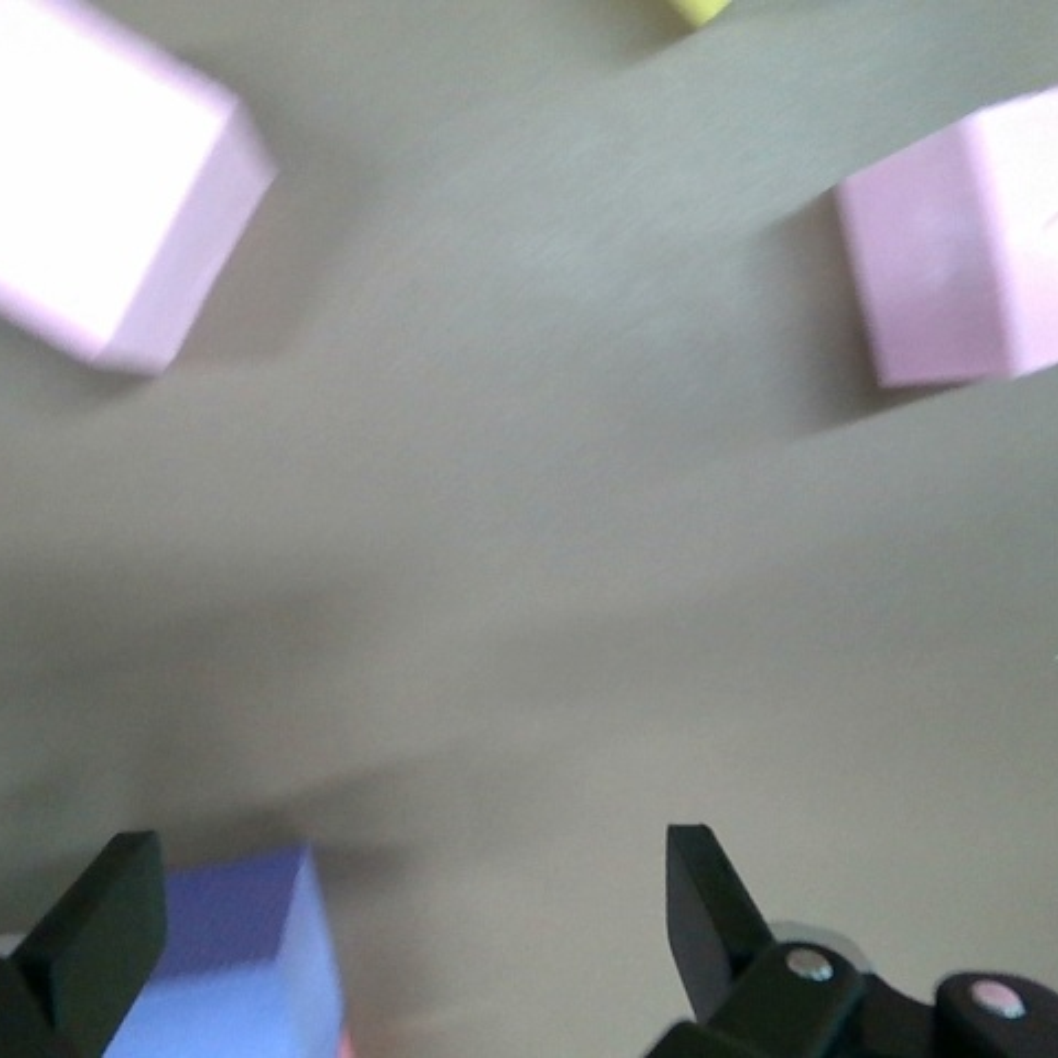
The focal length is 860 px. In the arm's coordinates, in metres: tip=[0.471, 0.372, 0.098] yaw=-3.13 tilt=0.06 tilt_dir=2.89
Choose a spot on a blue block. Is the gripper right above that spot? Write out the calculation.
Blue block: at (243, 986)
Where the gripper would land: (416, 682)
Gap right in the picture ≈ -0.044 m
Gap up in the picture ≈ -0.056 m
Picture right, in the arm's axes = (cos(yaw), sin(yaw)) = (cos(-3.13), sin(-3.13)) = (-1.000, -0.012)
Picture up, in the arm's axes = (-sin(yaw), cos(yaw)) = (0.012, -1.000)
Move = gap right * picture right + gap up * picture up = -0.044 * (-1.000, -0.012) + (-0.056) * (0.012, -1.000) = (0.043, 0.057) m
New position = tip + move = (0.471, 0.372) + (0.043, 0.057) = (0.514, 0.429) m
Length of the move = sqrt(0.043^2 + 0.057^2) = 0.071 m
Lined up (within 0.02 m)? 0.071 >= 0.02, so no
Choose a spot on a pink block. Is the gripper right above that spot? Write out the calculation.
Pink block: at (62, 175)
Where the gripper would land: (416, 682)
Gap right in the picture ≈ -0.073 m
Gap up in the picture ≈ 0.135 m
Picture right, in the arm's axes = (cos(yaw), sin(yaw)) = (cos(-3.13), sin(-3.13)) = (-1.000, -0.012)
Picture up, in the arm's axes = (-sin(yaw), cos(yaw)) = (0.012, -1.000)
Move = gap right * picture right + gap up * picture up = -0.073 * (-1.000, -0.012) + 0.135 * (0.012, -1.000) = (0.075, -0.134) m
New position = tip + move = (0.471, 0.372) + (0.075, -0.134) = (0.546, 0.238) m
Length of the move = sqrt(0.075^2 + (-0.134)^2) = 0.154 m
Lined up (within 0.02 m)? 0.154 >= 0.02, so no
